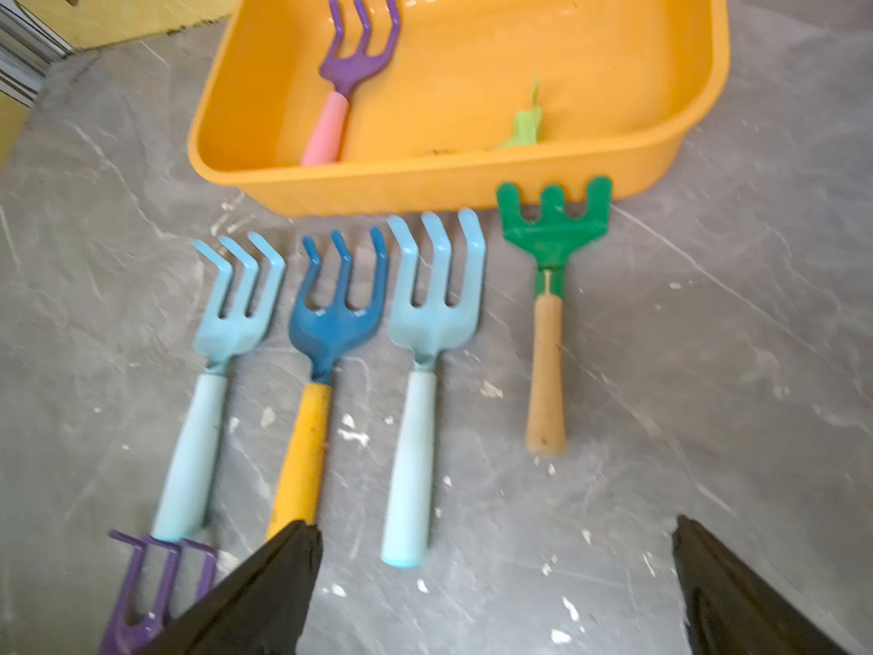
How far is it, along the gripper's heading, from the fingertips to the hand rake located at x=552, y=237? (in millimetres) Roughly 182 mm.
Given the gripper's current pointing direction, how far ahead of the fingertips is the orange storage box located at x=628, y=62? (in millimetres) 281 mm more.
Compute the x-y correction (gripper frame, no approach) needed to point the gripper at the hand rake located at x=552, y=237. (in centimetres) Shift 4.5 cm to the right and 2.9 cm up.
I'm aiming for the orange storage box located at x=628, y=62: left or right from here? Going by the photo, right.
